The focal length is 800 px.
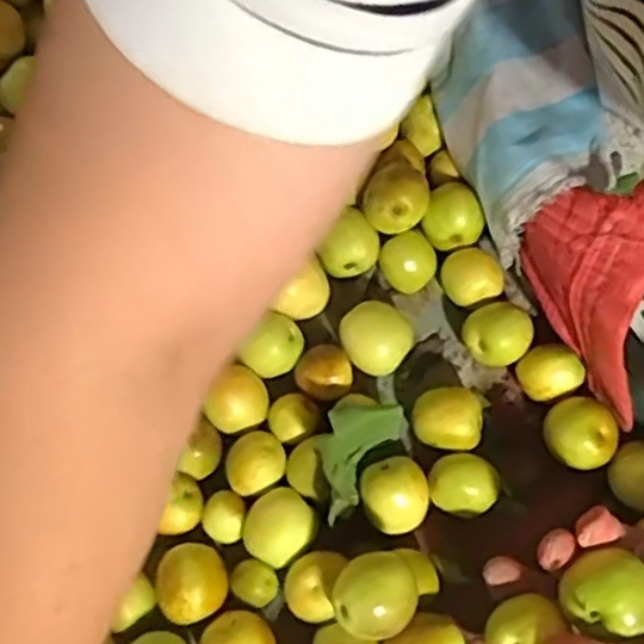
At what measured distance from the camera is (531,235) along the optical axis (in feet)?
1.383

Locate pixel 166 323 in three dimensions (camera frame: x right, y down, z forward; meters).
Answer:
(-0.040, 0.001, 0.209)

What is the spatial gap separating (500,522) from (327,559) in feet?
0.320

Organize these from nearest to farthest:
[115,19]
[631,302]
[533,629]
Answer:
[115,19] → [533,629] → [631,302]

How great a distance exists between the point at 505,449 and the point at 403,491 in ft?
0.227

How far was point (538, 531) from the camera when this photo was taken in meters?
0.426

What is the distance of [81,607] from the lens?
0.226 metres

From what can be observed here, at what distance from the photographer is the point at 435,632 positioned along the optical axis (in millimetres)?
379

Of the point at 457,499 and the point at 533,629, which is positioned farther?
the point at 457,499

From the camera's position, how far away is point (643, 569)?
1.151ft

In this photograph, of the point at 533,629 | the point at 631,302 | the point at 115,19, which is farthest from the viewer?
the point at 631,302

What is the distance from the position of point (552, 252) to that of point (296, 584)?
0.214 meters

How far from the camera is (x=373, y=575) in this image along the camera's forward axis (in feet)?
1.204

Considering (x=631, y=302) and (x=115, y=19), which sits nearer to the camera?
(x=115, y=19)

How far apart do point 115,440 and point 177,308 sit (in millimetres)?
40

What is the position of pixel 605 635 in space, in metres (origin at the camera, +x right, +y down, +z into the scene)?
(0.124, 0.137, 0.344)

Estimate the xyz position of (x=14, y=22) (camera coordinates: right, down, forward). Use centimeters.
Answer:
(-17.1, -16.7, 44.9)

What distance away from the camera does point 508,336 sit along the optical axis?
440 millimetres

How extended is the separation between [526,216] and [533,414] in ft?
0.372

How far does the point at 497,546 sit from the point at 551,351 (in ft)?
0.363

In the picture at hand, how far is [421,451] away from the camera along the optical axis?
442mm

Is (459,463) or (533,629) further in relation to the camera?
(459,463)

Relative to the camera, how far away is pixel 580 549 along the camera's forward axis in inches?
14.35
